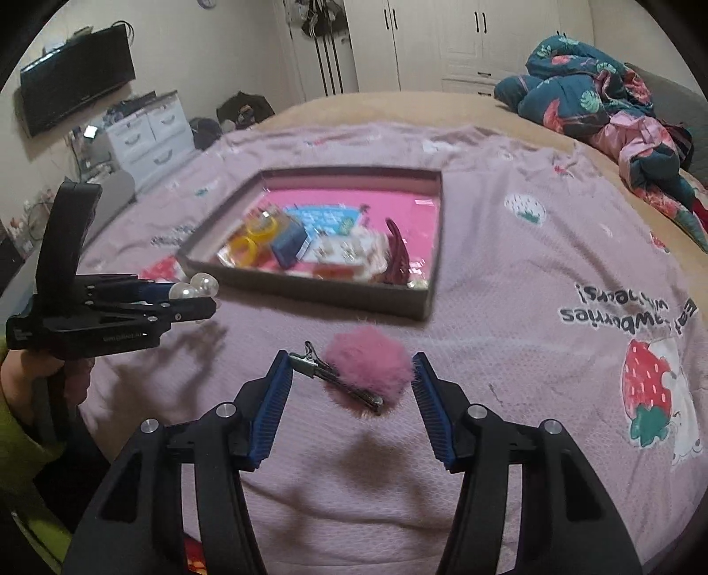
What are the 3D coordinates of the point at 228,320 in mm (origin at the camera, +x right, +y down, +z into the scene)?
(-122, 30, 250)

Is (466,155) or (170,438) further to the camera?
(466,155)

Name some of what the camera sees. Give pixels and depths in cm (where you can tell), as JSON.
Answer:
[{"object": "wall screen", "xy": [75, 97]}, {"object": "pink strawberry-print blanket", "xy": [553, 266], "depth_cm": 22.9}, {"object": "pink pom-pom hair clip", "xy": [367, 367], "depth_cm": 9.7}, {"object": "tray", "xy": [310, 297], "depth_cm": 24.8}, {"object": "green sleeve", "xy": [22, 451]}]

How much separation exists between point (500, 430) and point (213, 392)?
21.2cm

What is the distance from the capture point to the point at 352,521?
121mm

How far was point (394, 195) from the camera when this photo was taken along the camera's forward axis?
368 mm

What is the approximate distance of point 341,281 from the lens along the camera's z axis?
0.726 feet

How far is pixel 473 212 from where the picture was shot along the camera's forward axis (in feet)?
1.00

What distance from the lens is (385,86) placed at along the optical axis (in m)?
2.01

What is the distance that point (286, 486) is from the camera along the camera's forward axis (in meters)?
0.14

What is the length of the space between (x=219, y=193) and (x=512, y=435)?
53.5cm

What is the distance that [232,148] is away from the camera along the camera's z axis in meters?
0.67

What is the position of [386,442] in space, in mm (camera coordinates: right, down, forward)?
(23, 100, 157)

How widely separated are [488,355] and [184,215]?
51.8 cm

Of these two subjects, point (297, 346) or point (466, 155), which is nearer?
point (297, 346)

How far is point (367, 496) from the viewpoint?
13.1cm

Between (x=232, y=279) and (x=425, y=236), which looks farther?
(x=425, y=236)

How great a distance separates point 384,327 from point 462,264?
0.345ft
